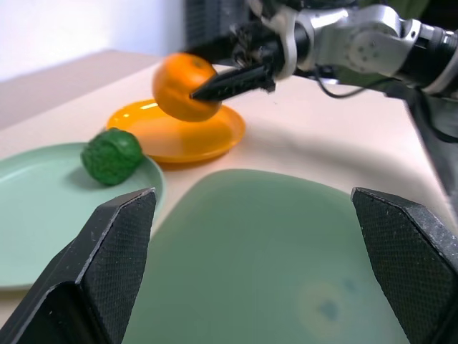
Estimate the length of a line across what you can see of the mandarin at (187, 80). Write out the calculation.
Physical span ≈ 7.0 cm
Edge pixels: (187, 54), (187, 121)
Span in pixels = 121 − 54 = 67 px
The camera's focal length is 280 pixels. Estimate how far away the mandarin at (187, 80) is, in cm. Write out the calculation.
Distance from the camera = focal length × physical span / span in pixels = 280 × 7.0 / 67 = 29.3 cm
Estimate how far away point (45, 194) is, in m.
0.299
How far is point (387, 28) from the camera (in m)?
0.271
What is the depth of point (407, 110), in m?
0.549
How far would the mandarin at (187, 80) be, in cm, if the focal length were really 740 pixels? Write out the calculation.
Distance from the camera = focal length × physical span / span in pixels = 740 × 7.0 / 67 = 77.3 cm
